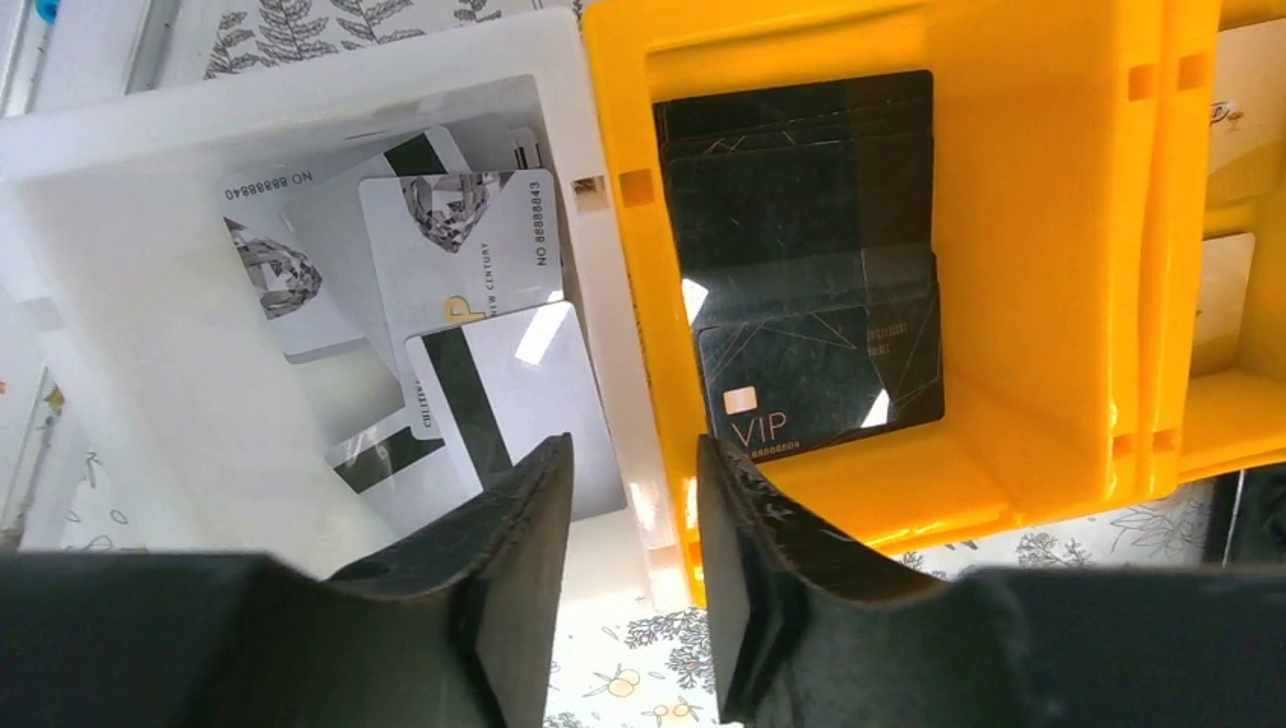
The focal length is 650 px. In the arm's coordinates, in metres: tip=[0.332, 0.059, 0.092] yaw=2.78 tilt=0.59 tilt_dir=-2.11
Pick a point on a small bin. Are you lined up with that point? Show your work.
Small bin: at (1047, 67)
Spot straight below the gripper: (636, 452)
Error right in the picture ≈ 0.102 m
Error up in the picture ≈ 0.087 m
Picture right, in the arm's axes = (cos(yaw), sin(yaw)) = (cos(2.78), sin(2.78)) = (-0.935, 0.354)
Picture up, in the arm's axes = (-sin(yaw), cos(yaw)) = (-0.354, -0.935)
Move = error right × picture right + error up × picture up = 0.102 × (-0.935, 0.354) + 0.087 × (-0.354, -0.935) = (-0.126, -0.045) m
New position = tip + move = (0.332, 0.059) + (-0.126, -0.045) = (0.206, 0.014) m
Distance to move = √((-0.126)² + (-0.045)²) = 0.134 m
Lined up (within 0.02 m)? 0.134 ≥ 0.02, so no
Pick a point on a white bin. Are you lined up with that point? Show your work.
White bin: at (216, 420)
Spot straight below the gripper: (636, 452)
Error right in the picture ≈ -0.103 m
Error up in the picture ≈ 0.002 m
Picture right, in the arm's axes = (cos(yaw), sin(yaw)) = (cos(2.78), sin(2.78)) = (-0.935, 0.354)
Picture up, in the arm's axes = (-sin(yaw), cos(yaw)) = (-0.354, -0.935)
Move = error right × picture right + error up × picture up = -0.103 × (-0.935, 0.354) + 0.002 × (-0.354, -0.935) = (0.096, -0.038) m
New position = tip + move = (0.332, 0.059) + (0.096, -0.038) = (0.428, 0.021) m
Distance to move = √(0.096² + (-0.038)²) = 0.103 m
Lined up (within 0.02 m)? 0.103 ≥ 0.02, so no
